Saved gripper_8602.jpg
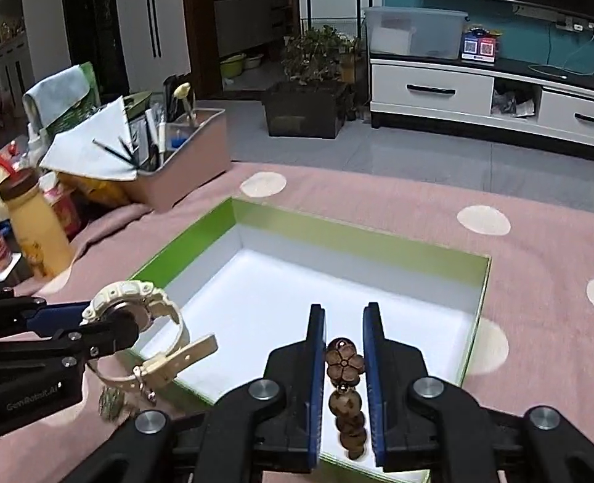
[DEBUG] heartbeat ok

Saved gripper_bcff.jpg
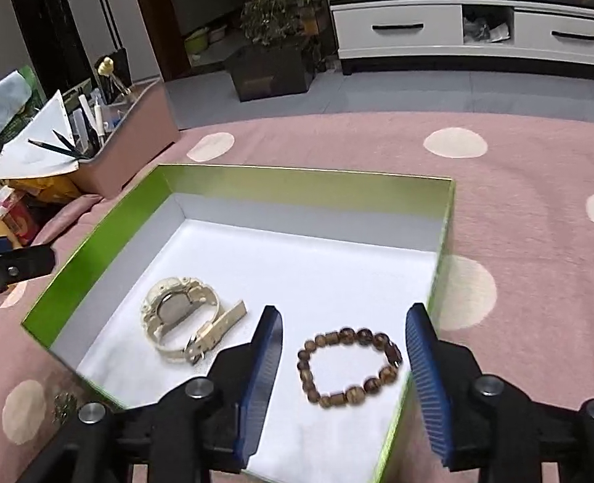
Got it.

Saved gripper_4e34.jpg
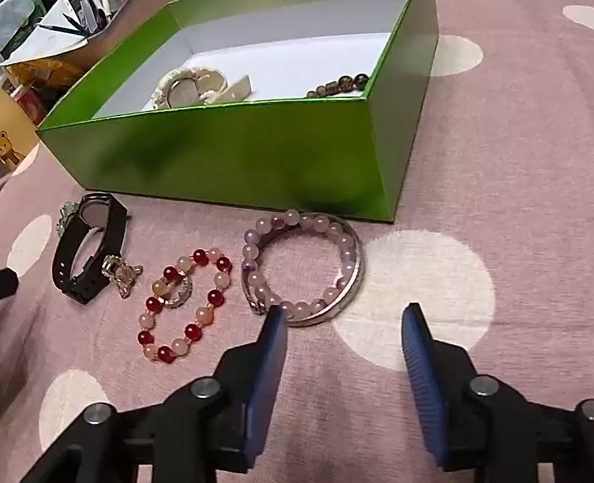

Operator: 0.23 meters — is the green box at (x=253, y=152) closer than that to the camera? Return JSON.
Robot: {"value": true}
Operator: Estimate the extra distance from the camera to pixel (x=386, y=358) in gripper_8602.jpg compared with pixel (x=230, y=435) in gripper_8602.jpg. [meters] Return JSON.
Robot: {"value_m": 0.025}
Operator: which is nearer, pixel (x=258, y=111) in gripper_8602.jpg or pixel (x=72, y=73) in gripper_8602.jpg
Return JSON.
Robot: {"value": "pixel (x=72, y=73) in gripper_8602.jpg"}
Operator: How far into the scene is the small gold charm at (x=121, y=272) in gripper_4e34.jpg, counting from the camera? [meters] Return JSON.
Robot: {"value_m": 0.210}
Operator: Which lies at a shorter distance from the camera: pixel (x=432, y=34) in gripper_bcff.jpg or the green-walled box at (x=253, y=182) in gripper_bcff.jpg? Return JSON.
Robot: {"value": "green-walled box at (x=253, y=182) in gripper_bcff.jpg"}
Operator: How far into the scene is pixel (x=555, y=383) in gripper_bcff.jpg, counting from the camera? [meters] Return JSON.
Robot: {"value_m": 0.185}
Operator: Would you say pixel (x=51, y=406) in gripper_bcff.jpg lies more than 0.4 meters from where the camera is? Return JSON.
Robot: {"value": false}
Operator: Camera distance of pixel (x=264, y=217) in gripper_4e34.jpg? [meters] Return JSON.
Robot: {"value_m": 0.213}
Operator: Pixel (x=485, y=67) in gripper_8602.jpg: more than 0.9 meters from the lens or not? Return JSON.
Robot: {"value": true}
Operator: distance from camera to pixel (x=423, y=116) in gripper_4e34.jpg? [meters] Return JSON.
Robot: {"value_m": 0.220}
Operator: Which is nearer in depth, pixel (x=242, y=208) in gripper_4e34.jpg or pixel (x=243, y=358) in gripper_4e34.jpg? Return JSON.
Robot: {"value": "pixel (x=243, y=358) in gripper_4e34.jpg"}
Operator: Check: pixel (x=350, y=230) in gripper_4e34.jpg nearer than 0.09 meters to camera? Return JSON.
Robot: {"value": false}
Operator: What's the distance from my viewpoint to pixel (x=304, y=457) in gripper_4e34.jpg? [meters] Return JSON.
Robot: {"value_m": 0.135}
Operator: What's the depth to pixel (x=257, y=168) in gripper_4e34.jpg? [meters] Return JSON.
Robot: {"value_m": 0.181}
